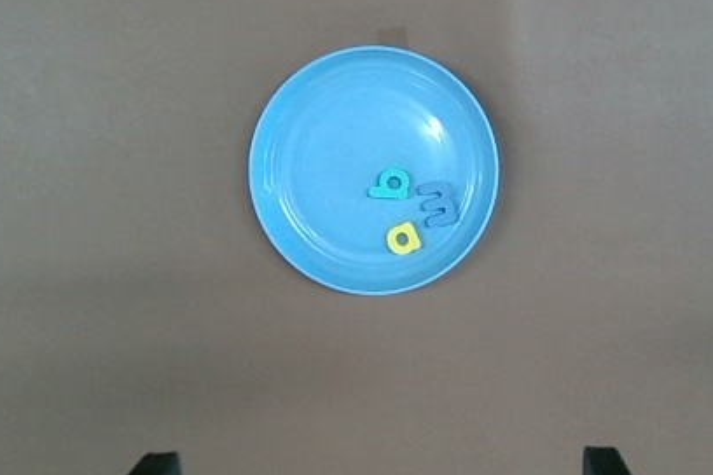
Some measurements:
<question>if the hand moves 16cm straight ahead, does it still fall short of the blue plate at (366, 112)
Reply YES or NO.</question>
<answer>YES.</answer>
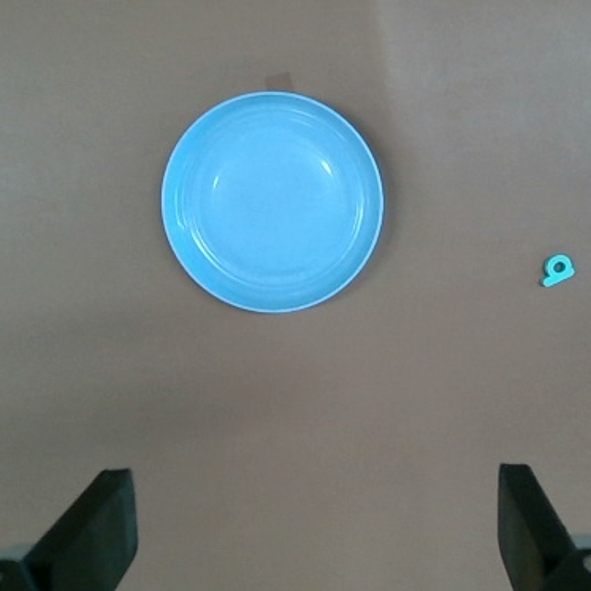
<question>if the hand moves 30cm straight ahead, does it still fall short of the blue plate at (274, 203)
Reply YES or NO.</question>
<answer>YES.</answer>
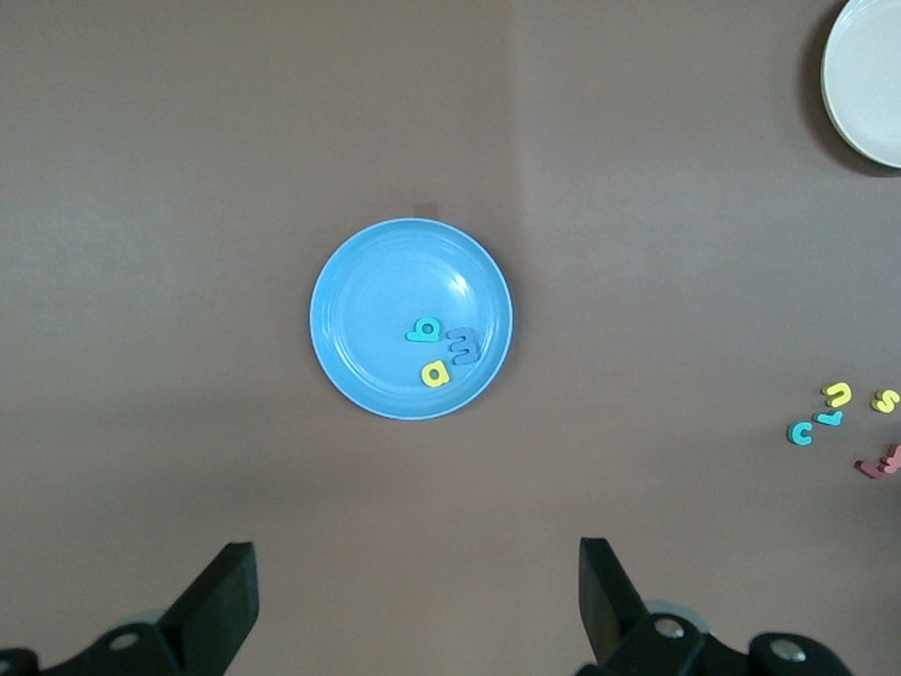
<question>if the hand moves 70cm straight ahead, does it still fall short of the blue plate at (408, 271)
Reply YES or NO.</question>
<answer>NO.</answer>
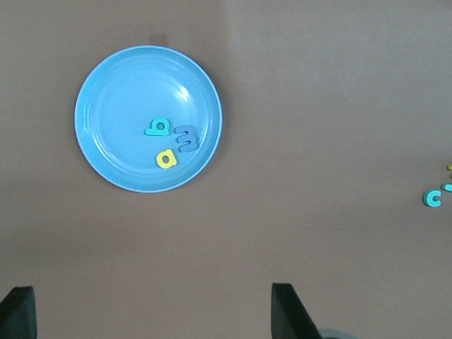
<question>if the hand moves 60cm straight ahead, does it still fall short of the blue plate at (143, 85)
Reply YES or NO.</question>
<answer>NO.</answer>
